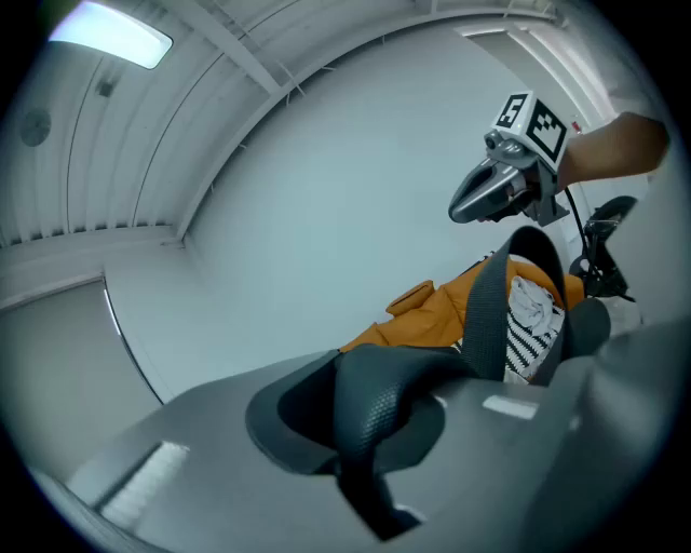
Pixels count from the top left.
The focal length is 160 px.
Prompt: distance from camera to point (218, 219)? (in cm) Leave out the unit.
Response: 146.3

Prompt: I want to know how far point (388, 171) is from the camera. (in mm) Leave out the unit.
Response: 1064

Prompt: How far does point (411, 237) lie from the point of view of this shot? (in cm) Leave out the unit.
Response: 111.7

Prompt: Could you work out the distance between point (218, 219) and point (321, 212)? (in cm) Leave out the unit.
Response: 121.4

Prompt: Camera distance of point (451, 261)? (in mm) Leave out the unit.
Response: 1081

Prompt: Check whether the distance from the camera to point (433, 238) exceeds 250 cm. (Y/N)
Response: N.

